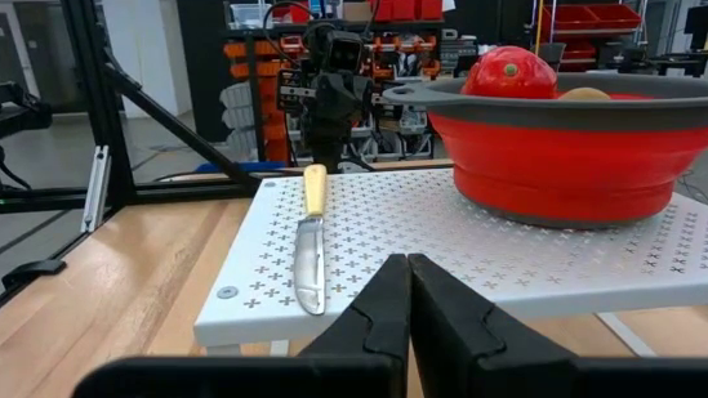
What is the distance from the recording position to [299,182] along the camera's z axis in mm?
365

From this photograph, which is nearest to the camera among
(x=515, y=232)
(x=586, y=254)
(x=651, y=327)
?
(x=586, y=254)

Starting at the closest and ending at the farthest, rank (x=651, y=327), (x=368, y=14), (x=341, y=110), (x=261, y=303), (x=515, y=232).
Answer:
1. (x=261, y=303)
2. (x=515, y=232)
3. (x=651, y=327)
4. (x=341, y=110)
5. (x=368, y=14)

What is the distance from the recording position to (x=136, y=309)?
43.3 cm

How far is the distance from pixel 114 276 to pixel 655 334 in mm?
575

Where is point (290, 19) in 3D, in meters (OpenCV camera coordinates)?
(-0.374, -1.063, 2.474)

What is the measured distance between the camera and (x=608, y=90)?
1.082 ft

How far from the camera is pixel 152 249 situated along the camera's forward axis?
0.568 metres

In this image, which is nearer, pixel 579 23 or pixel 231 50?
pixel 231 50

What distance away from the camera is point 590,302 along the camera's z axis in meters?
0.186

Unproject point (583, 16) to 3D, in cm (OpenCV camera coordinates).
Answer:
(242.5, -193.2, 429.6)

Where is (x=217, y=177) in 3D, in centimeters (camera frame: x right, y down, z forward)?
(-26.3, -4.2, 80.7)

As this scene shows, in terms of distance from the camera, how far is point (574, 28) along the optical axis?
4291mm

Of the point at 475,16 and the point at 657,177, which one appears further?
the point at 475,16

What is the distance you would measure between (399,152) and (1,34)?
491.0 cm

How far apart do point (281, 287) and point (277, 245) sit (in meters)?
0.049

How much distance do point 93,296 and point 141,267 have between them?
6.8 centimetres

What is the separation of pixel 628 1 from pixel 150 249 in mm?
5526

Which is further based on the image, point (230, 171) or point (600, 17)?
point (600, 17)

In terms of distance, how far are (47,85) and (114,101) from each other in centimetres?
535.0

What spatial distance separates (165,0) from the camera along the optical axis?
4.451 metres

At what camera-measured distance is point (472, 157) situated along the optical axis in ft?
0.812

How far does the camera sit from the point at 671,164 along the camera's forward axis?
216 mm
